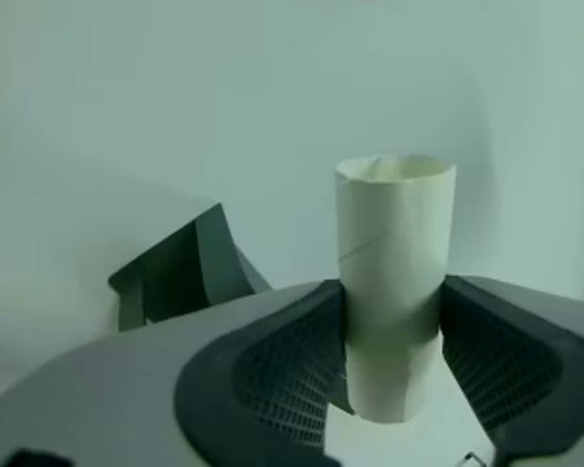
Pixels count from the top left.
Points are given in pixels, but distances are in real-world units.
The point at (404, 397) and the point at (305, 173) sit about sixteen centimetres from each other.
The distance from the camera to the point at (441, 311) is eleven centimetres.
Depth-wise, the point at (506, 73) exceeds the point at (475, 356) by seventeen centimetres.
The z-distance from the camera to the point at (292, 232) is twenty-five centimetres.
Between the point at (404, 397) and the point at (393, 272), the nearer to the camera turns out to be the point at (393, 272).
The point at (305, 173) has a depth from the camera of twenty-three centimetres.
